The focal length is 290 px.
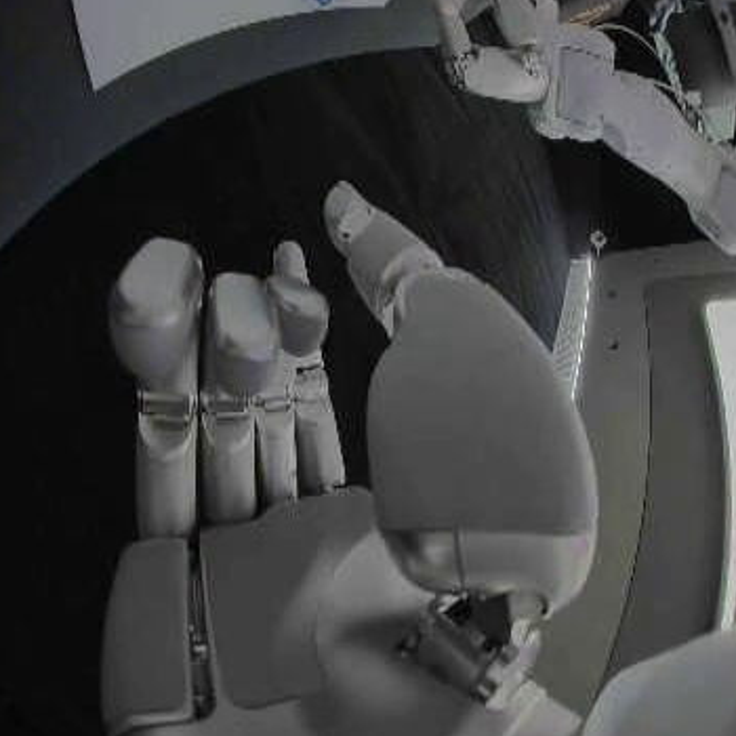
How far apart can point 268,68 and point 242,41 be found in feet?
0.323

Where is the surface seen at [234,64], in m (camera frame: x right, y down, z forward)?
(-0.154, -0.286, 0.231)

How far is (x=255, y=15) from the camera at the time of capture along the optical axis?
0.581 ft

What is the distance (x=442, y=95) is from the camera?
103.5 centimetres

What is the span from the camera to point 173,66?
166 millimetres

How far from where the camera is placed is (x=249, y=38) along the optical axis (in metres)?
0.206

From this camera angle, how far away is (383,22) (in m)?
0.337

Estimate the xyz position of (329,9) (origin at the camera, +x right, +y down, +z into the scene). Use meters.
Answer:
(-0.040, -0.357, 0.235)

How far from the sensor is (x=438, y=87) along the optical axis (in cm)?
102.0

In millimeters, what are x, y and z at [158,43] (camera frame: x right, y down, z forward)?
(-171, -212, 127)

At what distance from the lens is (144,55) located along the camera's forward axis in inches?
4.98

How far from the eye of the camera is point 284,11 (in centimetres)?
19.7

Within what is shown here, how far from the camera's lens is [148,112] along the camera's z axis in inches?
7.66
